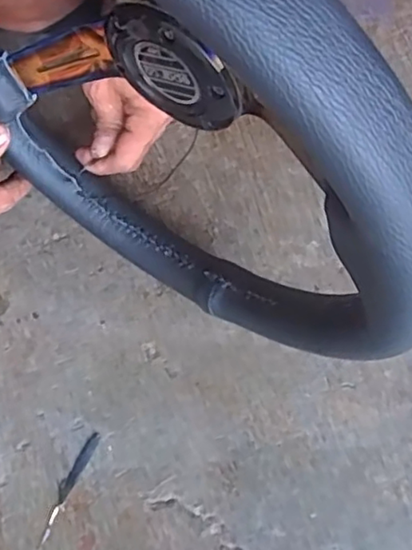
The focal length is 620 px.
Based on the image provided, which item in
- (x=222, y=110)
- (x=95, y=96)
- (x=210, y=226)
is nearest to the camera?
(x=222, y=110)

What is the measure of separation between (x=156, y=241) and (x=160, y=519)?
0.176 m

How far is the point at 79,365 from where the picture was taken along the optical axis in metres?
0.444

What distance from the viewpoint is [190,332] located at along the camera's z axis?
0.454 metres

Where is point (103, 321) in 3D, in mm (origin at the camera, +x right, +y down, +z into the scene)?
(-73, 31, 454)

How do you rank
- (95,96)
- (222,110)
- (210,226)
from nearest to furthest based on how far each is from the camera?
(222,110) < (95,96) < (210,226)

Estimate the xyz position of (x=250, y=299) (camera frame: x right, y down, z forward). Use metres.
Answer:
(0.028, 0.014, 0.399)

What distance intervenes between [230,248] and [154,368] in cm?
10.3

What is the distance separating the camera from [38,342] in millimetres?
450

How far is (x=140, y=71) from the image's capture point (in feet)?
1.090

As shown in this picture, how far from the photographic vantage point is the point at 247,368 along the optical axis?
1.467 ft

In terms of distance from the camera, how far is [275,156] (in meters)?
0.493

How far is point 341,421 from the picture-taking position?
438 mm

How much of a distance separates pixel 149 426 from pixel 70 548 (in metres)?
0.083

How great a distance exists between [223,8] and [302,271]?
331mm

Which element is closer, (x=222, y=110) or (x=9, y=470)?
(x=222, y=110)

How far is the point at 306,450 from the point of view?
43.3cm

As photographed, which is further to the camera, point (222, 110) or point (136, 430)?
point (136, 430)

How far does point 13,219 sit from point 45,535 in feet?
0.708

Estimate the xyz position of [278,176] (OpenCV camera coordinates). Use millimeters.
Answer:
(57, -79, 488)

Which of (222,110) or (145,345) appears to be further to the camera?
(145,345)

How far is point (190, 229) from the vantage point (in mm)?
475

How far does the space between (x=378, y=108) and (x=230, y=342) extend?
302 millimetres
